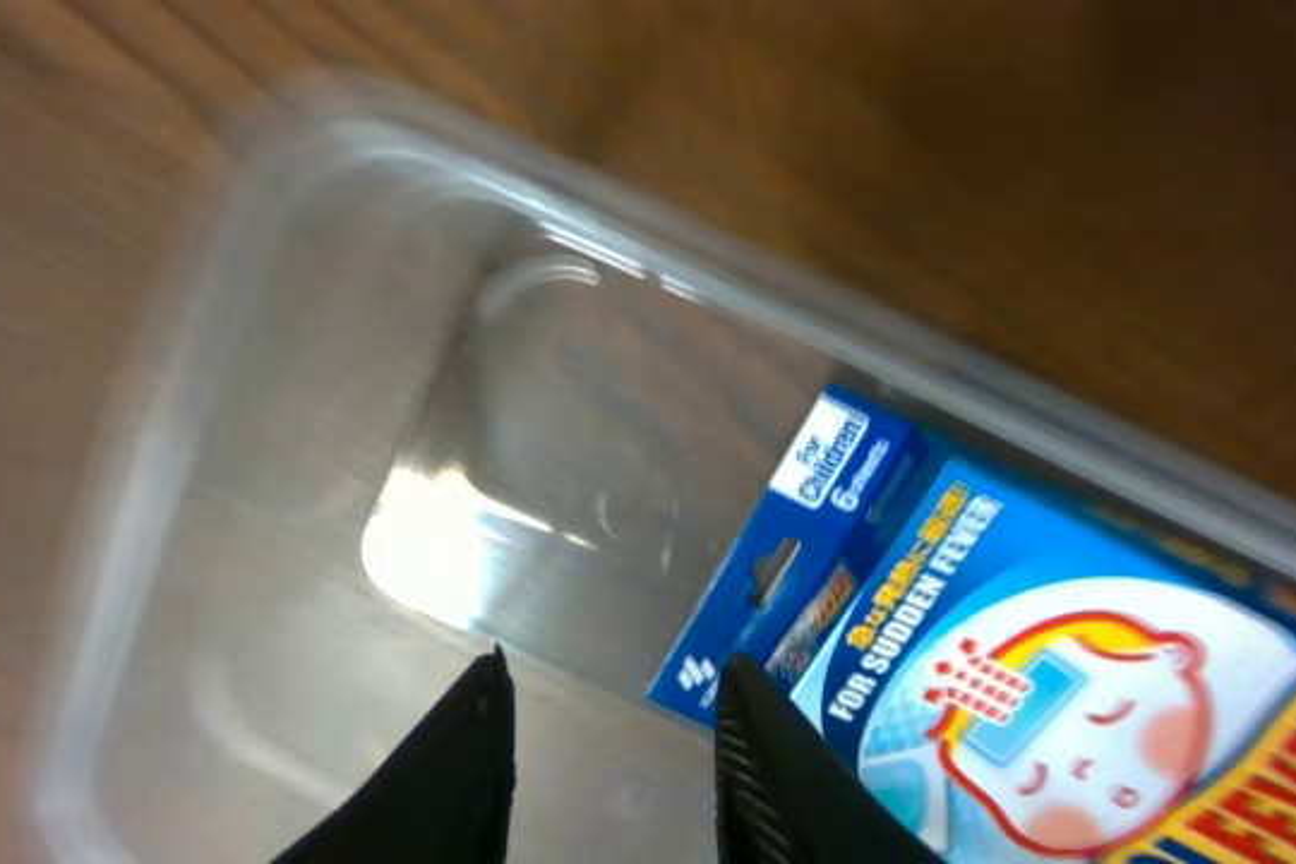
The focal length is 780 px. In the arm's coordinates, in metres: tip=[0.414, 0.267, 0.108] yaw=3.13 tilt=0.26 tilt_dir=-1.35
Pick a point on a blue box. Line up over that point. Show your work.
Blue box: pixel (1054, 699)
Going straight down, the gripper lands at: (642, 484)
Gap right in the image ≈ 0.090 m
Gap up in the image ≈ -0.034 m
Image right, in the arm's axes = (cos(yaw), sin(yaw)) = (cos(3.13), sin(3.13)) = (-1.000, 0.012)
Image up, in the arm's axes = (-sin(yaw), cos(yaw)) = (-0.012, -1.000)
Move = gap right × image right + gap up × image up = 0.090 × (-1.000, 0.012) + (-0.034) × (-0.012, -1.000) = (-0.090, 0.035) m
Target = tip + move = (0.414, 0.267) + (-0.090, 0.035) = (0.324, 0.302) m
Length of the move = √((-0.090)² + 0.035²) = 0.097 m
Lined up to begin with (within 0.02 m)? 0.097 ≥ 0.02, so no
